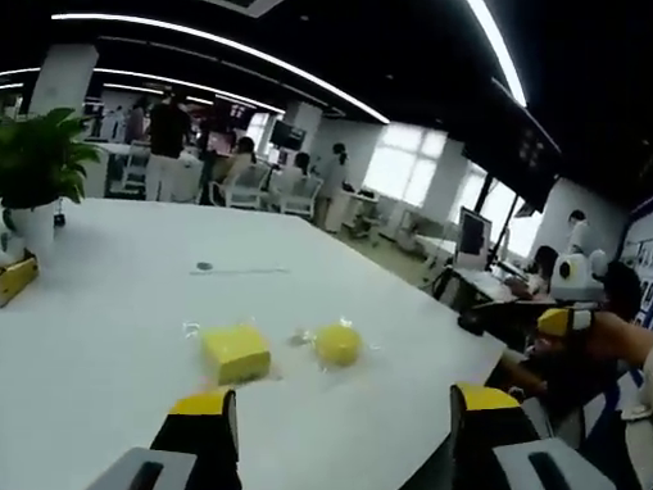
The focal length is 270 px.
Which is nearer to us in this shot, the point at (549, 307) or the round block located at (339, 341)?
the point at (549, 307)
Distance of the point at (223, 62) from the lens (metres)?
4.296 m
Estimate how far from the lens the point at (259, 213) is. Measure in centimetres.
128.8 cm
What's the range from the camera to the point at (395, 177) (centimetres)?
564.8 cm
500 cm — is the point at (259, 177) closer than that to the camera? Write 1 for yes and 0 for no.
1
